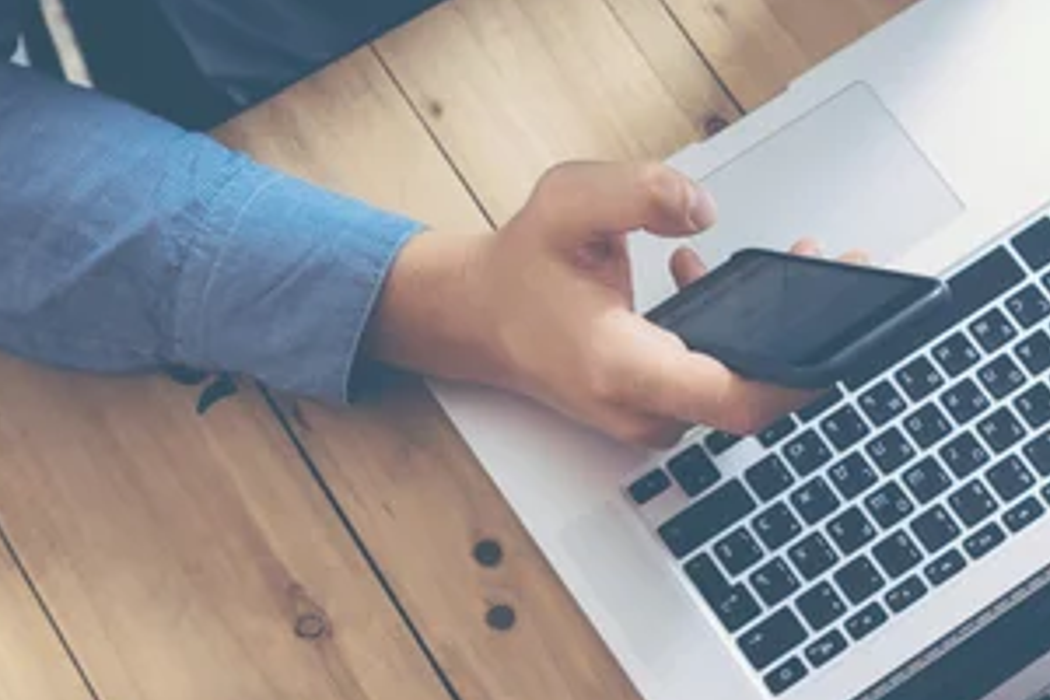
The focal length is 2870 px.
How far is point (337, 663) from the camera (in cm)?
124.2
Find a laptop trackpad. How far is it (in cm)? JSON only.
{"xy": [817, 190], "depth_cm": 127.8}
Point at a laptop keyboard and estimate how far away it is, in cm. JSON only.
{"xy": [974, 421], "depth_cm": 123.1}
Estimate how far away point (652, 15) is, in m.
1.318
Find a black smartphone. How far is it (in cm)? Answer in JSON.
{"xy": [803, 316], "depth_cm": 117.5}
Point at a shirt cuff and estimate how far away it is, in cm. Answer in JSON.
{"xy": [285, 281], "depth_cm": 124.6}
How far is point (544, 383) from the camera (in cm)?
123.3
